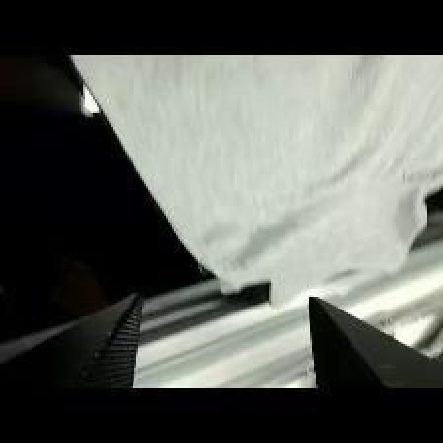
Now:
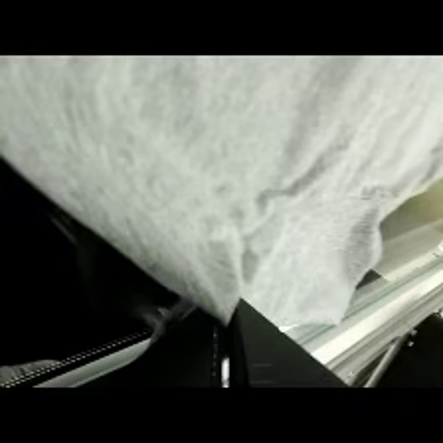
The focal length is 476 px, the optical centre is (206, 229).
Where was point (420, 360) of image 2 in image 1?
out of view
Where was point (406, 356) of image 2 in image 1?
out of view
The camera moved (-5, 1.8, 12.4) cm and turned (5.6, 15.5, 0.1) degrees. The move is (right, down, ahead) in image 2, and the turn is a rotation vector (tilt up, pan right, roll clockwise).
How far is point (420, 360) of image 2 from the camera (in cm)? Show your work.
Same point in image 1: out of view, so can't triangulate
Depth by eye ≈ 56.4 cm
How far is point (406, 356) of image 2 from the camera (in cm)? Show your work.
Same point in image 1: out of view, so can't triangulate
Depth by eye ≈ 57.1 cm
